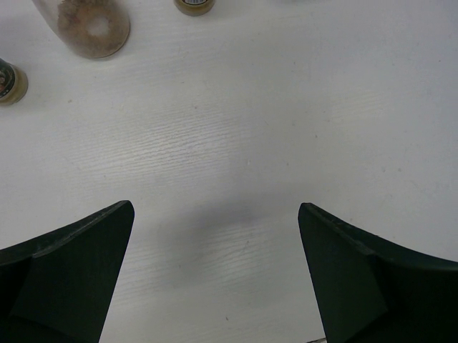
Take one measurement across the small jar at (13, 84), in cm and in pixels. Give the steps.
Actual span ~ 3.1 cm
Opposite edges: (13, 66), (13, 103)
Apparent span = 103 - 66 = 37 px
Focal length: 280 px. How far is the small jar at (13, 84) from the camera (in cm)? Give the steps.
Depth = focal length * actual span / apparent span = 280 * 3.1 / 37 = 23.5 cm
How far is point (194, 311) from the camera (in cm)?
25.4
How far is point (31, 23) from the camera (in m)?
0.25
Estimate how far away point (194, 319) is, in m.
0.25
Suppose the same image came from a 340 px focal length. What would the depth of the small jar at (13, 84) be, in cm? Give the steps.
Depth = focal length * actual span / apparent span = 340 * 3.1 / 37 = 28.5 cm
